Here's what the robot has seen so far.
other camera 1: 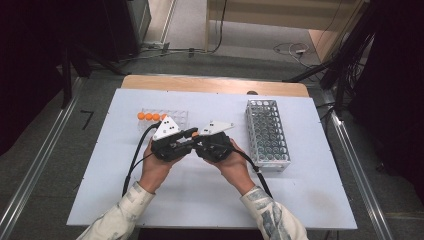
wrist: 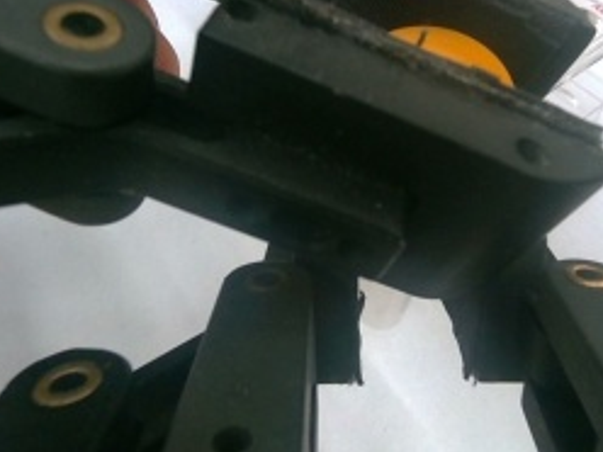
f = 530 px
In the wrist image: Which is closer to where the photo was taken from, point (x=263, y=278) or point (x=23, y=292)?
Point (x=263, y=278) is in front.
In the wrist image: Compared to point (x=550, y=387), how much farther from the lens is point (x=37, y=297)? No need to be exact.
About 0.14 meters further away.
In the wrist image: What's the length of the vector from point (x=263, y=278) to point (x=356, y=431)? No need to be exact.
I get 0.11 meters.
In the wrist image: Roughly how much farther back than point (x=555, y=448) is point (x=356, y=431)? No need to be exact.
Roughly 0.10 meters farther from the camera.
